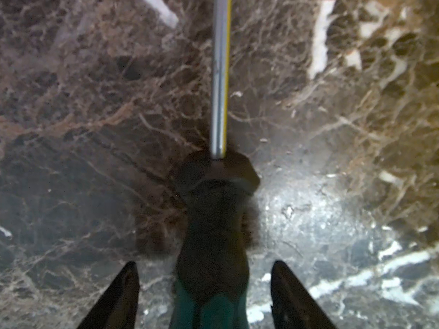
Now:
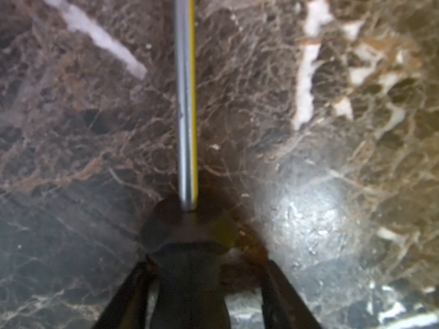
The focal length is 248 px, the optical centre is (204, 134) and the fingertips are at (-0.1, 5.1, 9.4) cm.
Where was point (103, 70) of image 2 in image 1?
[138, 18]
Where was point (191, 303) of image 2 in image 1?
[220, 238]
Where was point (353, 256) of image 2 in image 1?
[358, 197]
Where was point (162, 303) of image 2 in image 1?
[192, 239]
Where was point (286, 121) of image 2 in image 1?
[303, 70]
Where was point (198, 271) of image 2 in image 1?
[227, 209]
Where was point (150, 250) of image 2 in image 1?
[183, 189]
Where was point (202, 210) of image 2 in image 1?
[229, 153]
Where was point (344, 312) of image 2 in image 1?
[348, 251]
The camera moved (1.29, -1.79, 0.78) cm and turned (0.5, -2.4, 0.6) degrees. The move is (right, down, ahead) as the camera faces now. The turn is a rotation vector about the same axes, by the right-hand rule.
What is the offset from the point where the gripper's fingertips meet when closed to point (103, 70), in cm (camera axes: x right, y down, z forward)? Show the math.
In image 1: (138, 18)
Lens distortion: small, but non-square pixels can throw off triangulation
Depth ≈ 8.2 cm
Right of the camera = (x - centre x) × depth / focal length = (103 - 204) × 8.2 / 248 = -3.3 cm
Down from the camera = (y - centre y) × depth / focal length = (70 - 134) × 8.2 / 248 = -2.1 cm
From the fingertips = (right, down, depth) - fingertips = (-3.3, -2.1, 8.2) - (-0.1, 5.1, 9.4) = (-3.2, -7.2, -1.2) cm
Would the fingertips close on that exact spot? no
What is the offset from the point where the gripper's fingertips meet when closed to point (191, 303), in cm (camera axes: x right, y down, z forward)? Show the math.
In image 1: (220, 238)
Lens distortion: small
With the camera's turn undone = (220, 238) rotated by (-0.5, 2.4, -0.6) degrees = (232, 241)
Shift in y = 241 - 303 = -62 px
Pixels from centre = 241 - 134 = 107 px
Depth = (focal length × move down - pixels from centre × move ahead) / shift = (248 × (-1.79) - 107 × 0.78) / (-62) = (-443.92 - 83.46) / (-62) = -527.38 / (-62) = 8.5 cm
Right of the camera ≈ -0.5 cm
Down from the camera ≈ 5.4 cm
From the fingertips = (right, down, depth) - fingertips = (-0.5, 5.4, 8.5) - (-0.1, 5.1, 9.4) = (-0.4, 0.3, -0.9) cm
Would the fingertips close on that exact spot? yes
